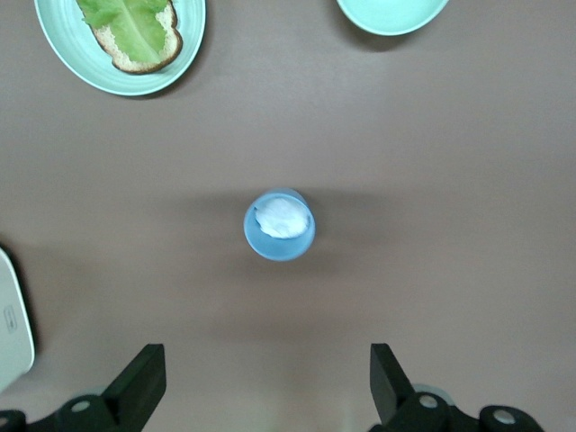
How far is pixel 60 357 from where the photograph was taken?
57.0cm

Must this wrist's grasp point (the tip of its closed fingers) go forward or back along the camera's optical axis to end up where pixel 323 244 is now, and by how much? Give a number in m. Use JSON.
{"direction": "forward", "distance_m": 0.343}

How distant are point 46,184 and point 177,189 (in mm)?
187

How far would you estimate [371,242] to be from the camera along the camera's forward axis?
19.88 inches

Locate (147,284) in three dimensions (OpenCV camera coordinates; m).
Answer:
(-0.219, 0.099, 0.530)

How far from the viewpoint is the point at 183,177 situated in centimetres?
48.2

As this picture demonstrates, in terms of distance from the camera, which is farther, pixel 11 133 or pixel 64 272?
pixel 64 272

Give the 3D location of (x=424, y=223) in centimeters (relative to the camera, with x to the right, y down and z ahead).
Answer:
(19.0, 0.5, 49.6)

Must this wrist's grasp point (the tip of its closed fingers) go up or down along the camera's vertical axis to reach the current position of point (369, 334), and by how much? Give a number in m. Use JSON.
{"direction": "down", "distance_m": 0.118}

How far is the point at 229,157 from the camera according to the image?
473mm

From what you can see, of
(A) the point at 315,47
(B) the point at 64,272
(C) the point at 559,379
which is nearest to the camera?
(A) the point at 315,47

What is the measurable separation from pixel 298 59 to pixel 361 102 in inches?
3.79

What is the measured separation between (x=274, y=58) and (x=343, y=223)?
238 mm

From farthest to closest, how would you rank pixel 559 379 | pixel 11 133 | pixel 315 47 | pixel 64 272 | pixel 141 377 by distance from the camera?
pixel 559 379 > pixel 64 272 > pixel 11 133 > pixel 315 47 > pixel 141 377

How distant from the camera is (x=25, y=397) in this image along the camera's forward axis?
59.3 cm

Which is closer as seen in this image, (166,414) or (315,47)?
(315,47)

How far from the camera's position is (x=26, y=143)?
0.472m

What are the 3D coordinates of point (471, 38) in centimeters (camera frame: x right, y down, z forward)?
(22.3, -22.5, 42.7)

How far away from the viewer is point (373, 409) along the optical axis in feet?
1.934

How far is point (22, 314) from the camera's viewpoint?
529 mm

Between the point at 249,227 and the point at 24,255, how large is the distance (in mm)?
368

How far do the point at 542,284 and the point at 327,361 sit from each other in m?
0.348

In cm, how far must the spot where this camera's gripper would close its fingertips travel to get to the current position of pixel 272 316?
38.8

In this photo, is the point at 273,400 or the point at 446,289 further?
the point at 273,400

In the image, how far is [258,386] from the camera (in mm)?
580

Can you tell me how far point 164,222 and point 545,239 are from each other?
0.551m

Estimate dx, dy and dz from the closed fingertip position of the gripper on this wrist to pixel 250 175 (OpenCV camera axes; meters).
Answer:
(-0.045, -0.123, 0.316)
